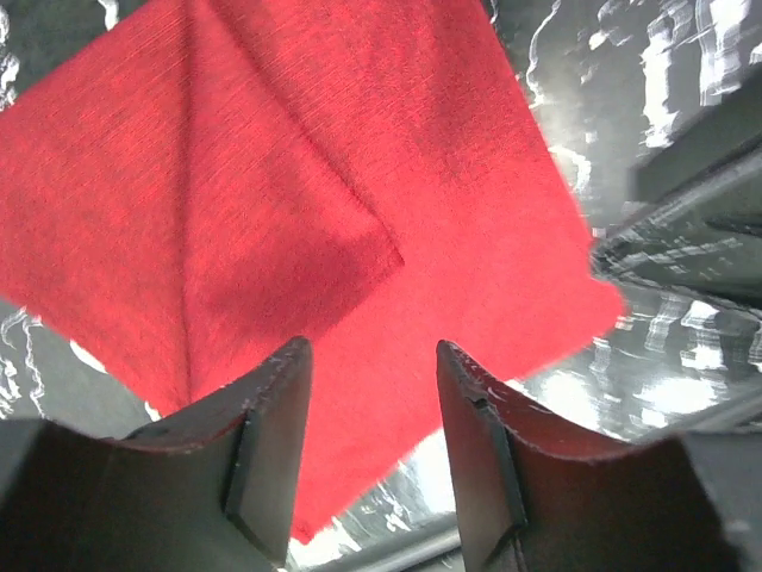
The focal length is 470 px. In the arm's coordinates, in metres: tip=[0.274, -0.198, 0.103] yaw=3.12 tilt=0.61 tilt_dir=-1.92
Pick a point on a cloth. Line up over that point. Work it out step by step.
Cloth: pixel (239, 178)
Going straight down, the gripper lands at: (339, 278)
Offset right in the picture: about -0.045 m
Offset up in the picture: about 0.049 m
Picture right, in the arm's axes = (cos(yaw), sin(yaw)) = (cos(3.12), sin(3.12)) = (-1.000, 0.022)
Picture up, in the arm's axes = (-sin(yaw), cos(yaw)) = (-0.022, -1.000)
Move = offset right * picture right + offset up * picture up = -0.045 * (-1.000, 0.022) + 0.049 * (-0.022, -1.000) = (0.044, -0.050) m
New position = tip + move = (0.274, -0.198) + (0.044, -0.050) = (0.318, -0.248) m
Length of the move = sqrt(0.044^2 + (-0.050)^2) = 0.067 m
Lined up before moving (within 0.02 m)? 0.067 >= 0.02, so no
